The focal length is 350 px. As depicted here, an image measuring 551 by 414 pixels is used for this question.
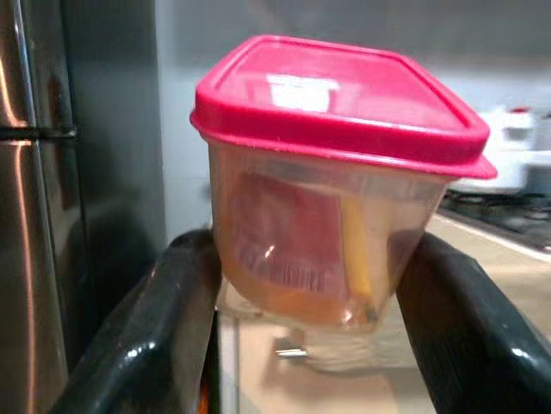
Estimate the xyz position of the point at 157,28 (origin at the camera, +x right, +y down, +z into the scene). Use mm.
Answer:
(-285, -423, 820)

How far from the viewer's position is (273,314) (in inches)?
4.06

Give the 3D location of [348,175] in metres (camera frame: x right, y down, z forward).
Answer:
(0.014, -0.006, 0.070)

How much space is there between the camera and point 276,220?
0.084 meters

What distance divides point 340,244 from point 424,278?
0.021 meters

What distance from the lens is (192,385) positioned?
0.076 metres

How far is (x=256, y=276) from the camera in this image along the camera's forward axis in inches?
3.80

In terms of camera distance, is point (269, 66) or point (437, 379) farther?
point (269, 66)

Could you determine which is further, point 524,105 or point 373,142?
point 524,105

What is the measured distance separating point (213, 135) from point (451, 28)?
99.2 centimetres

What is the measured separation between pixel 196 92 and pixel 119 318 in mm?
45

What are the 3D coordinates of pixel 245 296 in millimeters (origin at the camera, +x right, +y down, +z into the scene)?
(-9, 26, 101)

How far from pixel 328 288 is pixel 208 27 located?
0.886m

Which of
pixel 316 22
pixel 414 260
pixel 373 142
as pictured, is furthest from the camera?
pixel 316 22

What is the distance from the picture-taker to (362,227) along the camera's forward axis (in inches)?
3.13

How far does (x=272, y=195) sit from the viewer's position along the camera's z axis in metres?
0.078

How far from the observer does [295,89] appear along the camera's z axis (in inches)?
3.15

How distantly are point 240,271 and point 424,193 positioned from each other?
0.169 ft

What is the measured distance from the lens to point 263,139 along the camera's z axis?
0.068 metres

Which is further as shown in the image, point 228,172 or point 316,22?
point 316,22

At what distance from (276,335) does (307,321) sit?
338 mm

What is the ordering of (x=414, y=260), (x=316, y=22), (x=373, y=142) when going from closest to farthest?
1. (x=373, y=142)
2. (x=414, y=260)
3. (x=316, y=22)

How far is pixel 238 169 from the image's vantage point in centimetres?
7.5
